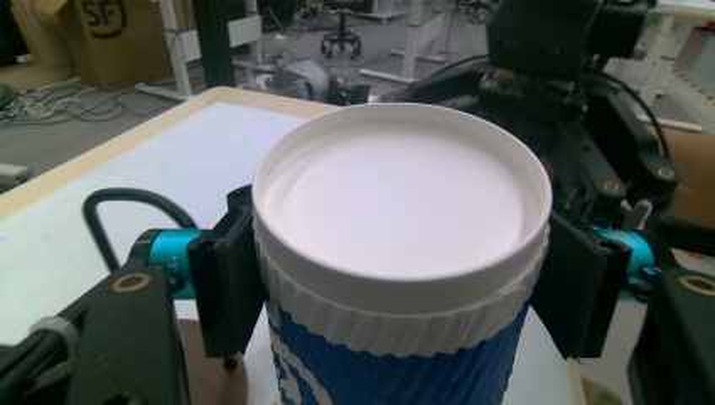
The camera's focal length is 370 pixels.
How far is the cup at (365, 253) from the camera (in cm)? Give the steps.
Actual span ≈ 5.6 cm
Edges: (258, 253), (543, 253)
Span in pixels = 543 − 258 = 285 px
Distance from the camera = focal length × actual span / span in pixels = 370 × 5.6 / 285 = 7.3 cm
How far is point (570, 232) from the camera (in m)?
0.08
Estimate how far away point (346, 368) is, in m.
0.07
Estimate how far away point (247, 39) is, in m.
2.46
